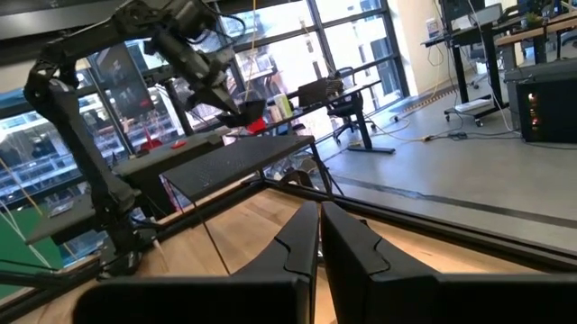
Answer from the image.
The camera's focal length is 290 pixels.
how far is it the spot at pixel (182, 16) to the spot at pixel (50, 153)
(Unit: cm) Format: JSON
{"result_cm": 332}
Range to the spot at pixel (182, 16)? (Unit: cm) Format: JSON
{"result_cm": 55}
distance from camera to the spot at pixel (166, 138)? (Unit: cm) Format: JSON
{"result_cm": 317}
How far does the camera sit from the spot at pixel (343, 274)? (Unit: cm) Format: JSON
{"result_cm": 7}
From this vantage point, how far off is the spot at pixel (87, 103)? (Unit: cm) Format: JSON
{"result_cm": 300}
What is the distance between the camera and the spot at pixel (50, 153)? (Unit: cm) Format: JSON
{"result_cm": 296}
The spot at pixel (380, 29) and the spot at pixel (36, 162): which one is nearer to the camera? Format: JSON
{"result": "spot at pixel (36, 162)"}
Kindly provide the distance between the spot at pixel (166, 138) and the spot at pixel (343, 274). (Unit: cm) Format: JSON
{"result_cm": 341}
